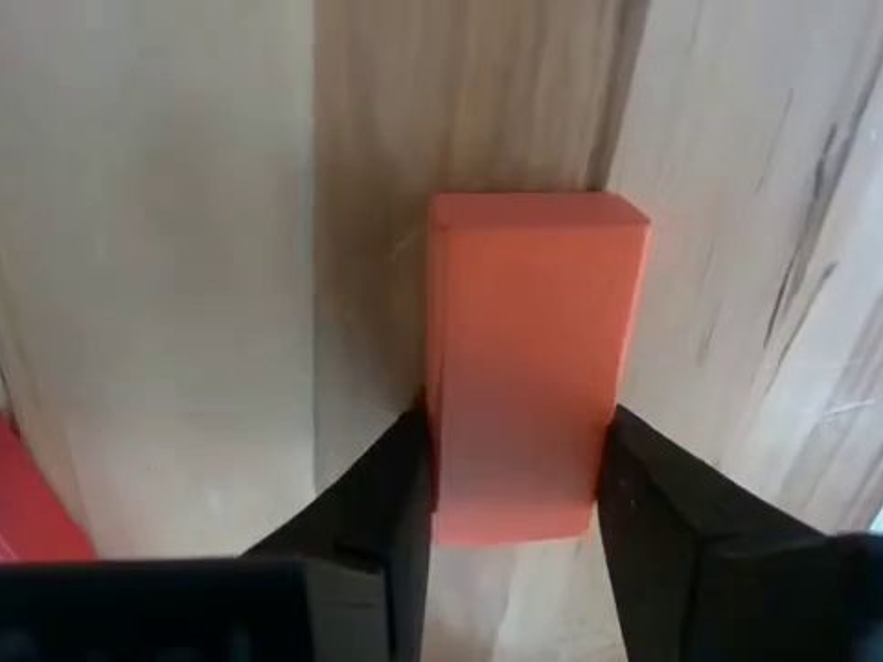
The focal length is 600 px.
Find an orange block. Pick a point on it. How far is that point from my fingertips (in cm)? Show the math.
Where the fingertips would meet: at (510, 434), depth ≈ 10.9 cm
Orange block: at (536, 254), depth ≈ 8.1 cm
Ahead = object depth - fingertip depth = 8.1 - 10.9 = -2.8 cm
Right of the fingertips ≈ 0.1 cm
Down from the fingertips ≈ -2.9 cm
Total distance = √(ahead² + right² + down²) = √((-2.8)² + 0.1² + (-2.9)²) = 4.0 cm
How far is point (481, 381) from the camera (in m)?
0.089
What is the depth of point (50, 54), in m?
0.076
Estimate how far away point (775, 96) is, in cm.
8.7
